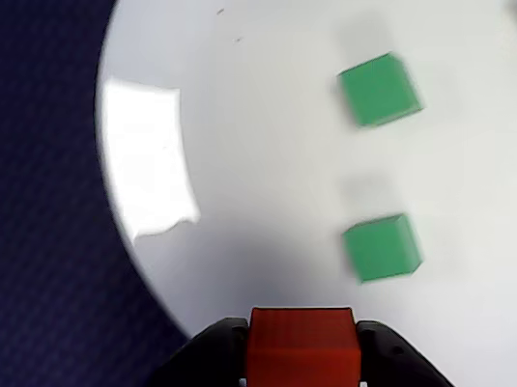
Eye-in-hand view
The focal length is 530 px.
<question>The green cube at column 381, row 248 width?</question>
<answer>I'd estimate 2.6 cm.</answer>
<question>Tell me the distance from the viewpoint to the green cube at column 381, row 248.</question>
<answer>20.1 cm or so.</answer>
